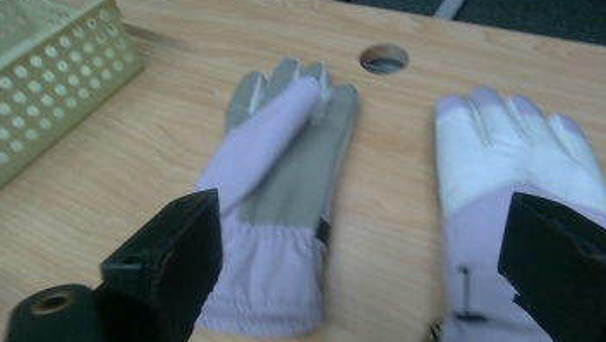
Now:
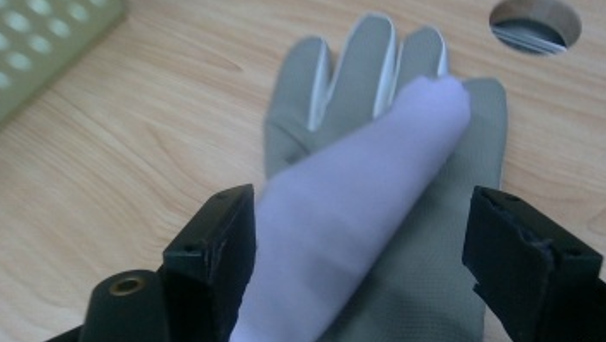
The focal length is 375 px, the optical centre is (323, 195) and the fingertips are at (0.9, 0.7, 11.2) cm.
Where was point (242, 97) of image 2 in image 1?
[215, 106]
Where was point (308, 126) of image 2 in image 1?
[249, 111]
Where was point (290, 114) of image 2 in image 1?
[240, 107]
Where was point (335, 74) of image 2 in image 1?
[266, 87]
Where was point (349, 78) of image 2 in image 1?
[273, 88]
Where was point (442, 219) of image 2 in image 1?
[315, 146]
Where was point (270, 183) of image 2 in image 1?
[225, 138]
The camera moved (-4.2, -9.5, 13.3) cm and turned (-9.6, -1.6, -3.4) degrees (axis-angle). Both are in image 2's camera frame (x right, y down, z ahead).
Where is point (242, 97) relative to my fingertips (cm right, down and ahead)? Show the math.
In image 1: (215, 106)
Lens distortion: small
Without the rotation = (215, 106) rotated by (9.6, 1.6, 3.4) degrees = (228, 31)
Disparity in y = 31 - 97 = -66 px
Pixels from centre = 31 - 195 = -164 px
Depth = (focal length × move down - pixels from centre × move ahead) / disparity = (375 × (-9.5) - (-164) × 13.3) / (-66) = (-3562.5 - (-2181.2)) / (-66) = -1381.3 / (-66) = 20.9 cm
Right of the camera = (x - centre x) × depth / focal length = (242 - 323) × 20.9 / 375 = -4.5 cm
Down from the camera = (y - centre y) × depth / focal length = (97 - 195) × 20.9 / 375 = -5.5 cm
From the fingertips = (right, down, depth) - fingertips = (-4.5, -5.5, 20.9) - (0.9, 0.7, 11.2) = (-5.4, -6.2, 9.7) cm
If I closed now, would that point be between the fingertips? no
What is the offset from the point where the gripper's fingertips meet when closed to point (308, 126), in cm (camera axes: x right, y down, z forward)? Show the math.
In image 1: (249, 111)
Lens distortion: small
Without the rotation = (249, 111) rotated by (9.6, 1.6, 3.4) degrees = (263, 38)
Disparity in y = 38 - 126 = -88 px
Pixels from centre = 38 - 195 = -157 px
Depth = (focal length × move down - pixels from centre × move ahead) / disparity = (375 × (-9.5) - (-157) × 13.3) / (-88) = (-3562.5 - (-2088.1)) / (-88) = -1474.4 / (-88) = 16.8 cm
Right of the camera = (x - centre x) × depth / focal length = (308 - 323) × 16.8 / 375 = -0.7 cm
Down from the camera = (y - centre y) × depth / focal length = (126 - 195) × 16.8 / 375 = -3.1 cm
From the fingertips = (right, down, depth) - fingertips = (-0.7, -3.1, 16.8) - (0.9, 0.7, 11.2) = (-1.6, -3.8, 5.6) cm
If I closed now, would that point be between the fingertips? no
